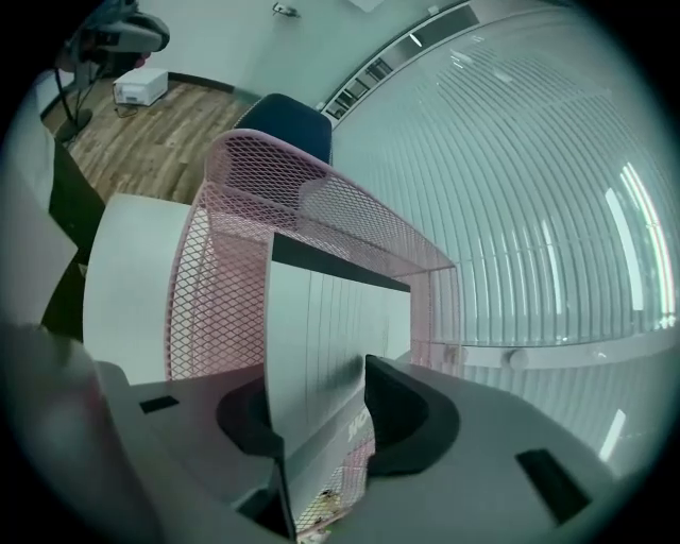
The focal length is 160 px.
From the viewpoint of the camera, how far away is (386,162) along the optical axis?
0.45m

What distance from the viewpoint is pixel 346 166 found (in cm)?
61.4

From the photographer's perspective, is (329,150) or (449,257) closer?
(449,257)

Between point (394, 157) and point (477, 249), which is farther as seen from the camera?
point (394, 157)

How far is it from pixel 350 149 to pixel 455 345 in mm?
804

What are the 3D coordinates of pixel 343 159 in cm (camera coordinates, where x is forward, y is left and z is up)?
(64.3, -1.8, 50.9)

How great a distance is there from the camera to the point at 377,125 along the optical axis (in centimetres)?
50.1

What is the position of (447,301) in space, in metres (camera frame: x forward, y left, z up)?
(0.266, -0.203, -0.056)

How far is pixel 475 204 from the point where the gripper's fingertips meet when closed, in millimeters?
364

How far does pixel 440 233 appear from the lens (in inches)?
11.94

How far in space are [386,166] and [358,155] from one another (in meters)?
0.19

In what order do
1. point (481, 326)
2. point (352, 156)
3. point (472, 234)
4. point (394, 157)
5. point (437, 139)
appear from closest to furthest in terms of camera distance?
point (481, 326)
point (472, 234)
point (437, 139)
point (394, 157)
point (352, 156)

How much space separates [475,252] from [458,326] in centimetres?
14.1

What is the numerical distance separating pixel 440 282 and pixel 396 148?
1.439ft

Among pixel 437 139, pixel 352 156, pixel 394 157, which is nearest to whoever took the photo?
pixel 437 139

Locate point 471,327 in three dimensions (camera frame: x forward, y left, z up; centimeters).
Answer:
(22.9, -23.4, -10.0)

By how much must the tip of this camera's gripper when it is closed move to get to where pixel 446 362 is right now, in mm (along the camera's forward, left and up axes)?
(124, -197, -110)

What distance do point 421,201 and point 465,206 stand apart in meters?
0.11

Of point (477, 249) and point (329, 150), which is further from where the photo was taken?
point (329, 150)

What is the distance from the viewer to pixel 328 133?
0.56 meters

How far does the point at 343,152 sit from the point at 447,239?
2.145 ft

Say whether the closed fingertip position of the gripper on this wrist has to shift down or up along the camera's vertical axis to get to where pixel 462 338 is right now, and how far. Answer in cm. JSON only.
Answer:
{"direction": "down", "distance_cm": 6.8}

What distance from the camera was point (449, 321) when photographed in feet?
0.84

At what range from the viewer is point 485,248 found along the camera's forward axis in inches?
9.14

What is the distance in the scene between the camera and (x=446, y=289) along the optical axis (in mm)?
267

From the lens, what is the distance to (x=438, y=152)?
0.32 metres
